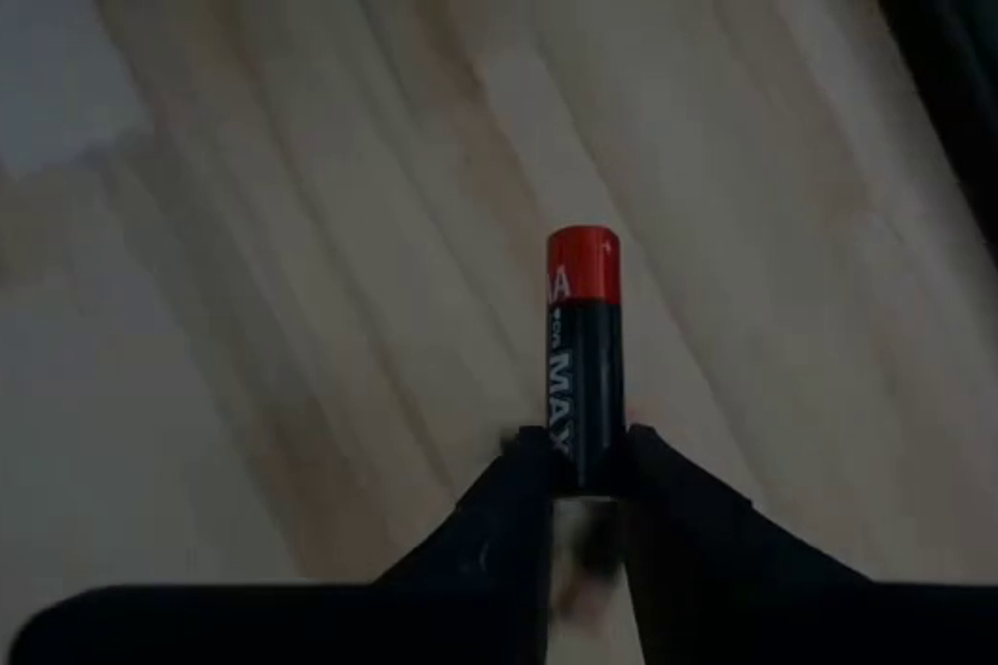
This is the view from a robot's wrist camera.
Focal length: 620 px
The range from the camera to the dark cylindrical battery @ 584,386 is 10 cm.
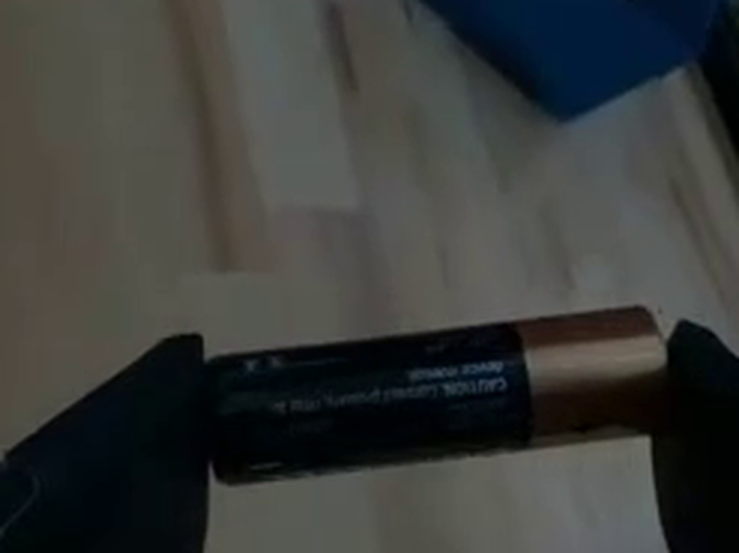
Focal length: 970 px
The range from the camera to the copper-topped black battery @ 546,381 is 9 cm.
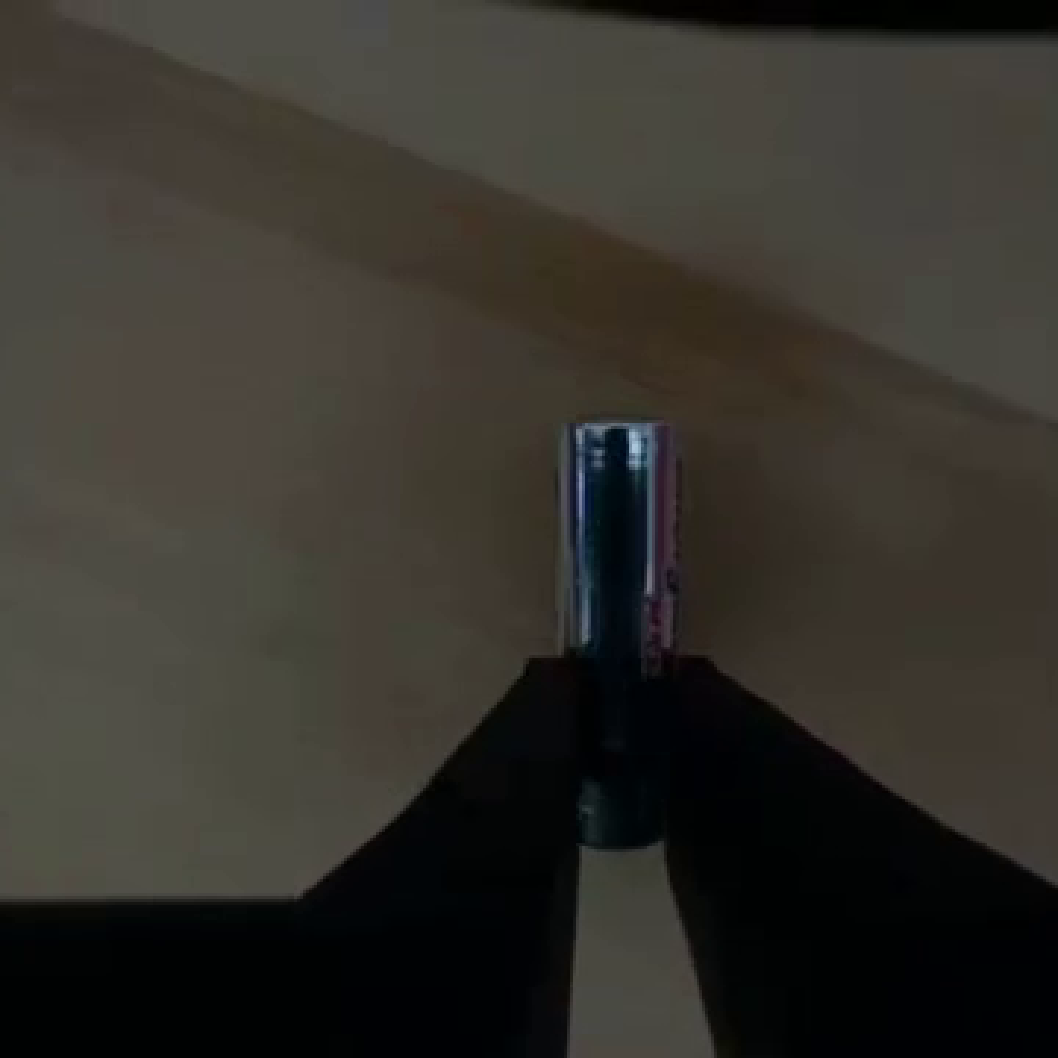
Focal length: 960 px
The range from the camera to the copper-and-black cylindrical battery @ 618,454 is 9 cm.
